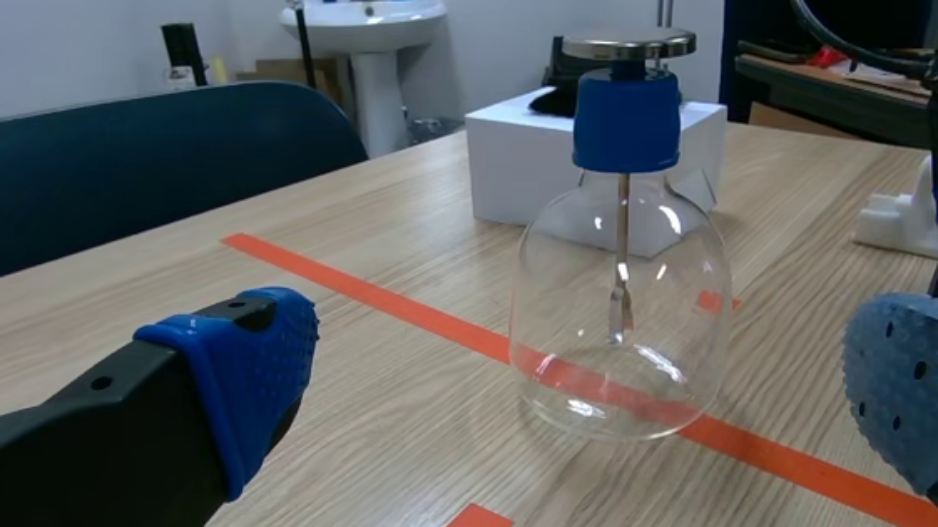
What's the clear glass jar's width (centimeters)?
8.4cm
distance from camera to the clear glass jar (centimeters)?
23.9cm
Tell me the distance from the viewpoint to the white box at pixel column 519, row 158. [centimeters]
45.6cm
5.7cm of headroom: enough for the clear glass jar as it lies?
no
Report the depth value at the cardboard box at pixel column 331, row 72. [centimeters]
229.9cm
